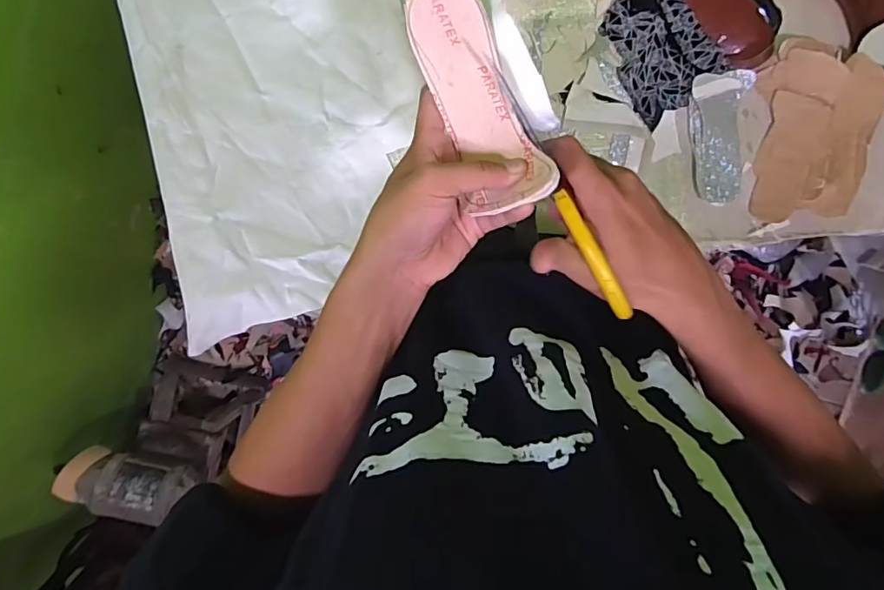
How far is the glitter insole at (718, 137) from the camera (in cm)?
66.6
